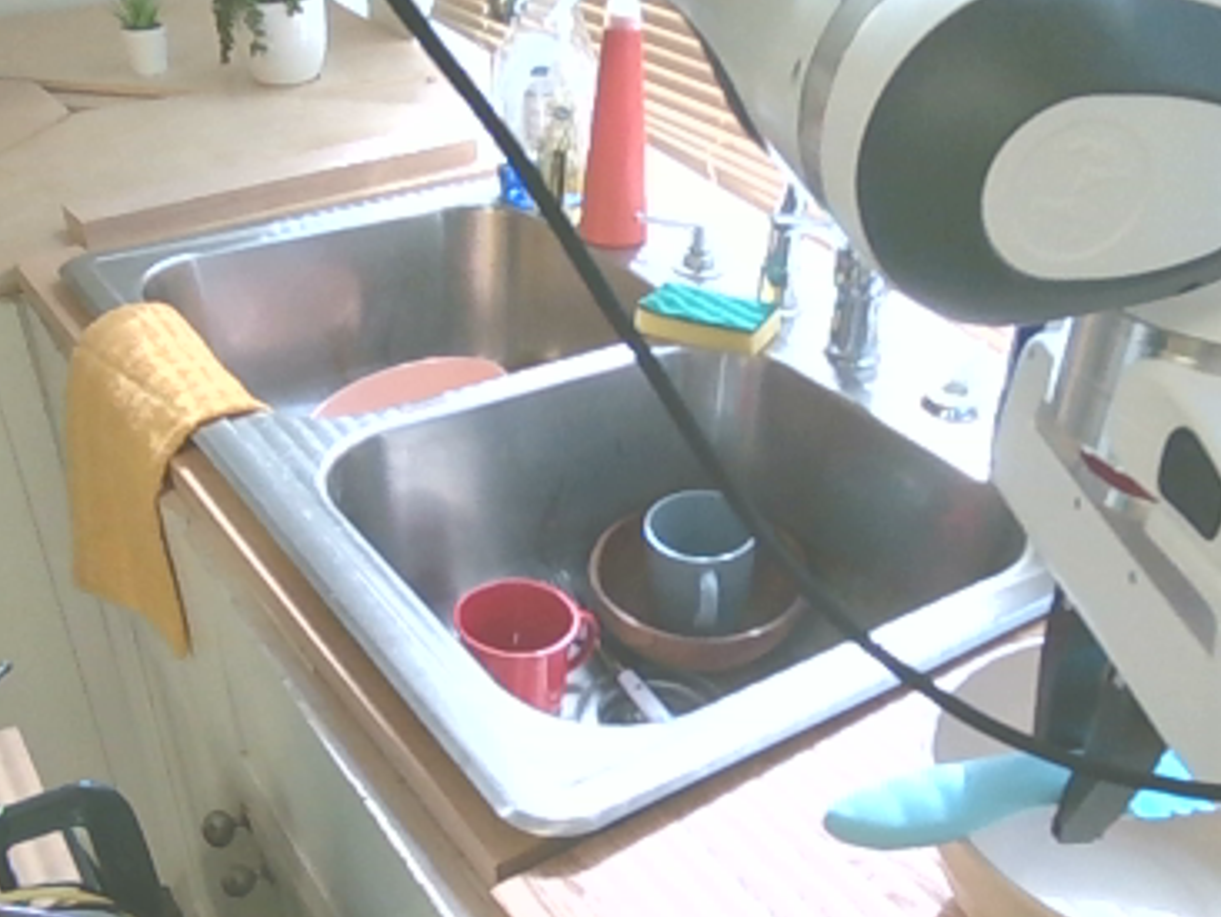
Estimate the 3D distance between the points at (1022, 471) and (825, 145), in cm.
20.7
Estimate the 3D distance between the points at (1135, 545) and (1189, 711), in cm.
5.9
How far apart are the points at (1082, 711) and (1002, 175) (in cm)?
26.3
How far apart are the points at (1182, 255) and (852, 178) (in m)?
0.082
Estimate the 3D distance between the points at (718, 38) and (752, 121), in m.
0.027
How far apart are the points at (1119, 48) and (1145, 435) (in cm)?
12.4
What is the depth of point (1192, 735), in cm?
39.4
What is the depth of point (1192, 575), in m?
0.395
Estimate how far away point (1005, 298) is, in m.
0.325
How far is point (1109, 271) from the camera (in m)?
0.319
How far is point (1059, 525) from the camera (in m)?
0.475
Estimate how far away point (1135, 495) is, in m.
0.408
